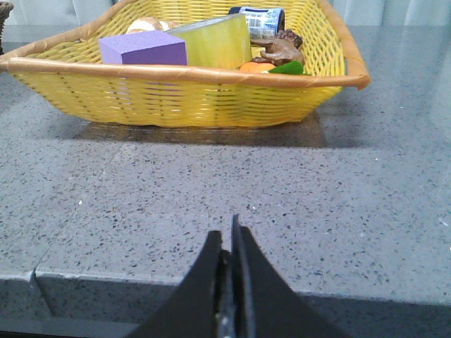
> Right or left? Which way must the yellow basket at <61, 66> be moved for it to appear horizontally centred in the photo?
right
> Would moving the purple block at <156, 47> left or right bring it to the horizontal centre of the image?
right
